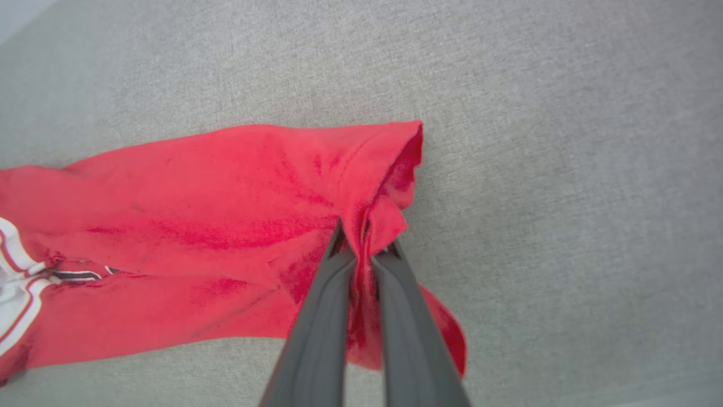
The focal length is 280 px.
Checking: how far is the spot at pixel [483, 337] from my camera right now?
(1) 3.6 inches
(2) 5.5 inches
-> 2
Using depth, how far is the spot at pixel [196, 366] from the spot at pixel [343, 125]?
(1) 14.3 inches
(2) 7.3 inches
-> 2
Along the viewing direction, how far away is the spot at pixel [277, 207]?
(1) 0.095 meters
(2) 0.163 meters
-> 2
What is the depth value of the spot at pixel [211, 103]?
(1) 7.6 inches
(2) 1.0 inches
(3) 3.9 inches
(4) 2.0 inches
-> 1
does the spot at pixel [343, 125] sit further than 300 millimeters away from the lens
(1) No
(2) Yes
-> 1
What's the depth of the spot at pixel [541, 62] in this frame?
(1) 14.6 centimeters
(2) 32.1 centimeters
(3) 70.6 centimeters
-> 1
